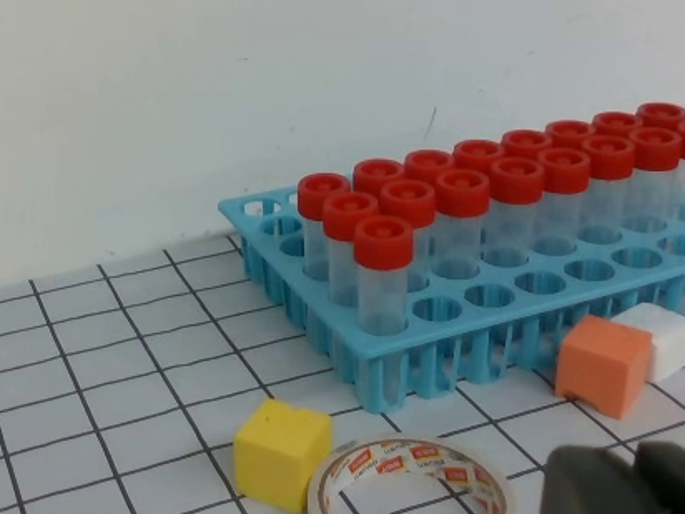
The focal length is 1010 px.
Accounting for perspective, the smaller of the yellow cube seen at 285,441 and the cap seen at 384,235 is the cap.
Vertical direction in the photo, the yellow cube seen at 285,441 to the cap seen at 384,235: up.
